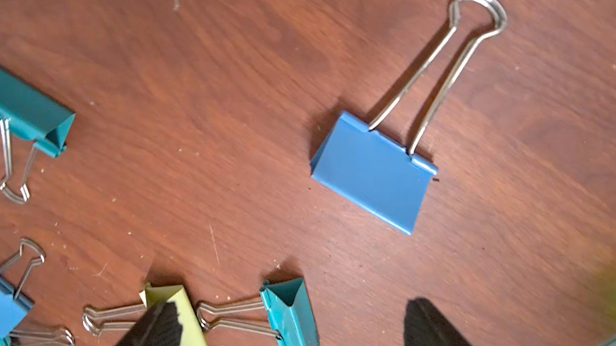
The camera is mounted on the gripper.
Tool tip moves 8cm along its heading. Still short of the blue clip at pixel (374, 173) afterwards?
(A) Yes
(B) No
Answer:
B
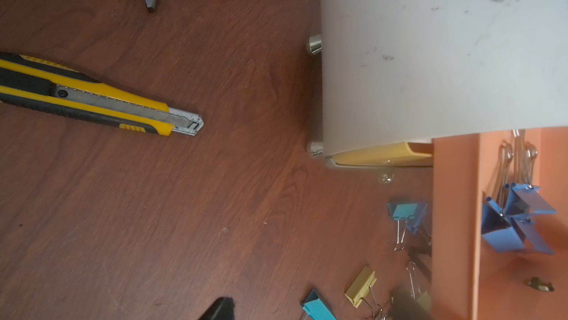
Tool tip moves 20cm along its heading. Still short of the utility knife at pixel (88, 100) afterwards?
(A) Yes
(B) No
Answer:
B
